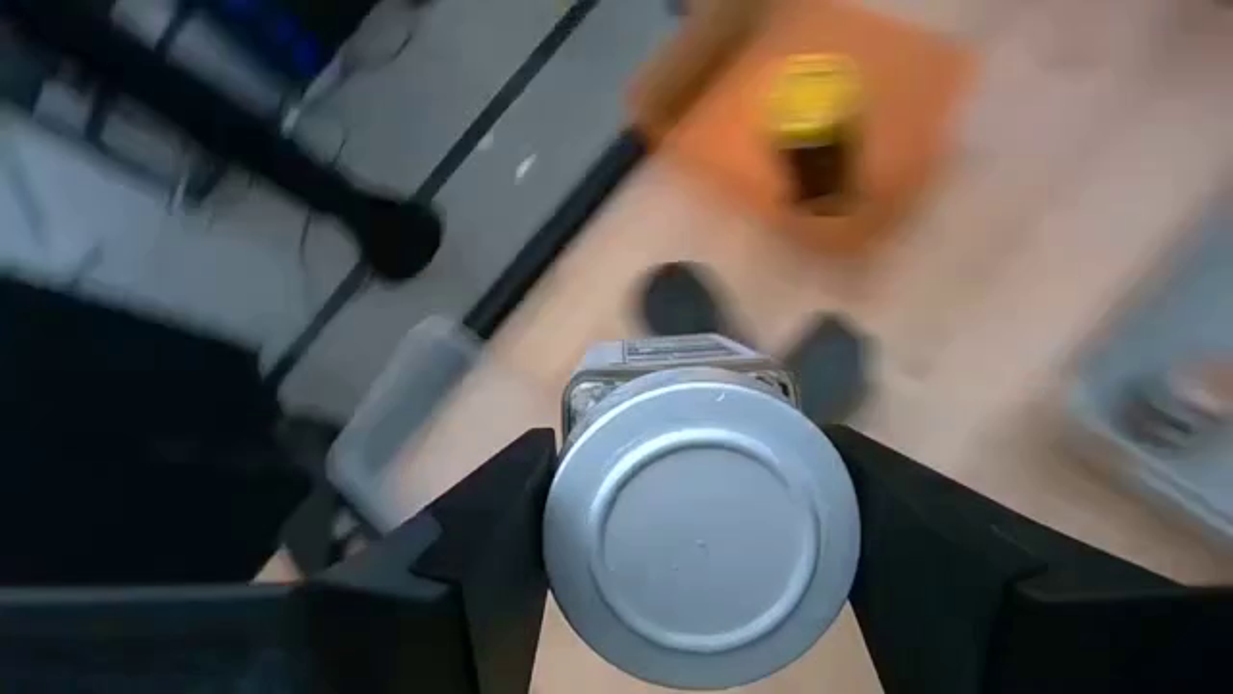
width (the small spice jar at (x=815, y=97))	1.7 inches.
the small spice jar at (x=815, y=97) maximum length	3.7 inches.
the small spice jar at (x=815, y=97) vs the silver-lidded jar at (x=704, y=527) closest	The silver-lidded jar.
